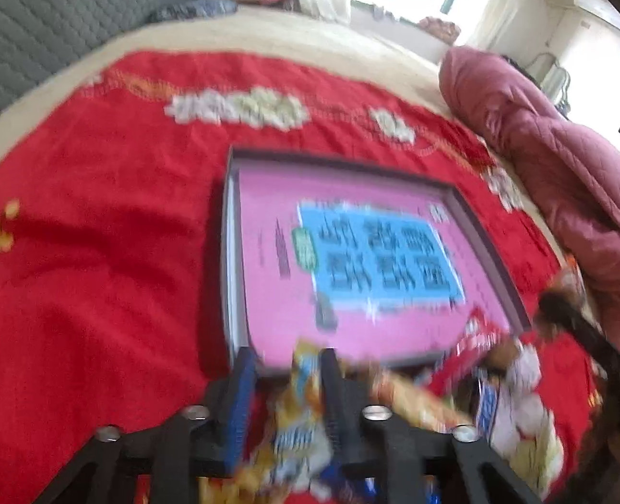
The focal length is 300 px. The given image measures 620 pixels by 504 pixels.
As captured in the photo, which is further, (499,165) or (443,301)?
(499,165)

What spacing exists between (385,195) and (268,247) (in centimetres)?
17.7

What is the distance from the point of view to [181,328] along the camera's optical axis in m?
0.18

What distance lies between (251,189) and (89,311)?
0.19 m

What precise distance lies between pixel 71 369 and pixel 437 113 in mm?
906

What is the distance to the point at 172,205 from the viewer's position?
0.762ft

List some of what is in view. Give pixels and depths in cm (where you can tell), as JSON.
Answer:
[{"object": "crumpled pink quilted blanket", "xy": [560, 162]}, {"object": "red floral bedspread", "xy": [70, 258], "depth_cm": 18.6}]

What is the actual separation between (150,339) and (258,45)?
0.78 m

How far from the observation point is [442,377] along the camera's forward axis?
0.569 feet

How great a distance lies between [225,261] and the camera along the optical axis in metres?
0.20

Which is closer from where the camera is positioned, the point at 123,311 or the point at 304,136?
the point at 123,311

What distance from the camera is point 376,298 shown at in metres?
0.25

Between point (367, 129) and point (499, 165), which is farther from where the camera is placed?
point (499, 165)

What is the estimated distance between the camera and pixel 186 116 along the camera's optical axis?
1.117 feet

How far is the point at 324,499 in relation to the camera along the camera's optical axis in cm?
13.7

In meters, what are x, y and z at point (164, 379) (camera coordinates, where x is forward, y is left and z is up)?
(0.146, 0.085, -0.074)

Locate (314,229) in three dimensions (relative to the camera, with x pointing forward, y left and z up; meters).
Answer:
(0.278, -0.004, 0.021)

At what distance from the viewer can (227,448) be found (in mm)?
63
